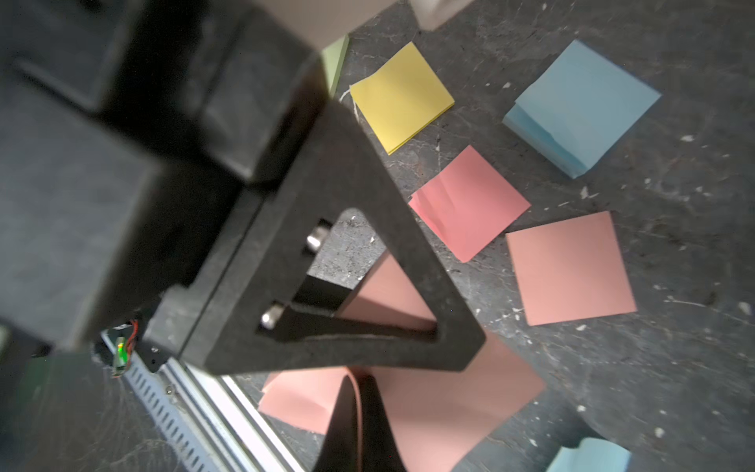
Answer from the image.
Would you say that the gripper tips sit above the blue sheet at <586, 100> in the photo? No.
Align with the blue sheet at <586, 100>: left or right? It's right for the blue sheet at <586, 100>.
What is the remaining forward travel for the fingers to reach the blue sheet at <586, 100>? I'd say 17.9 cm.
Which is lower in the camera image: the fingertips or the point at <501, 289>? In the camera image, the fingertips appear lower than the point at <501, 289>.
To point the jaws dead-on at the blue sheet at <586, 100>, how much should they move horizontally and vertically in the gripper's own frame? The gripper should go 18.1 cm right and 8.4 cm up.
